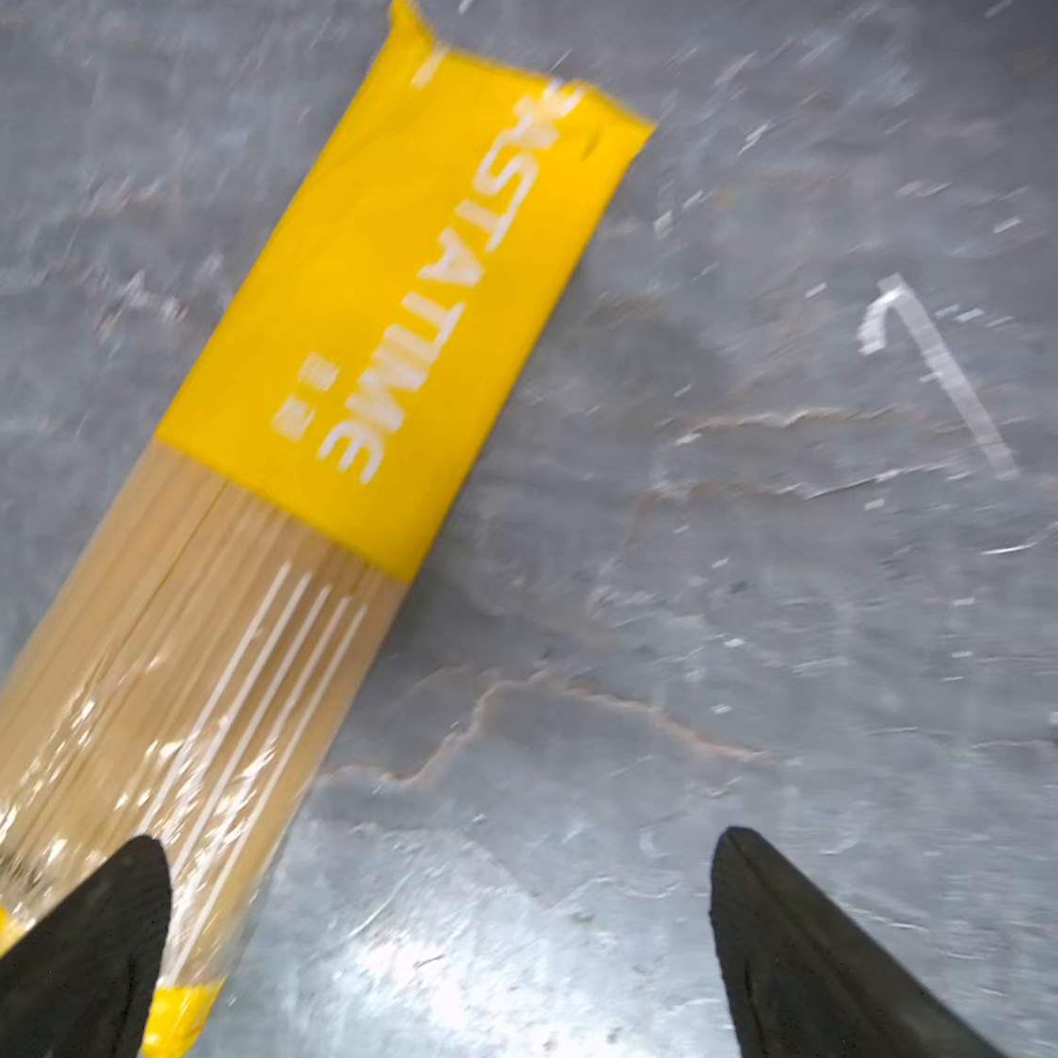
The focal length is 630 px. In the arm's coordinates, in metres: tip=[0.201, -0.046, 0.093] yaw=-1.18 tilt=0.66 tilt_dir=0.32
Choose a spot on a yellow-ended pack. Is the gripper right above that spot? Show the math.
Yellow-ended pack: pixel (166, 714)
Spot straight below the gripper: (427, 776)
Gap right in the image ~ -0.065 m
Gap up in the image ~ 0.018 m
Image right, in the arm's axes = (cos(yaw), sin(yaw)) = (cos(-1.18), sin(-1.18)) = (0.381, -0.925)
Image up, in the arm's axes = (-sin(yaw), cos(yaw)) = (0.925, 0.381)
Move = gap right * image right + gap up * image up = -0.065 * (0.381, -0.925) + 0.018 * (0.925, 0.381) = (-0.008, 0.067) m
New position = tip + move = (0.201, -0.046) + (-0.008, 0.067) = (0.193, 0.021) m
Distance to move = sqrt((-0.008)**2 + 0.067**2) = 0.067 m
Lined up (within 0.02 m)? 0.067 >= 0.02, so no
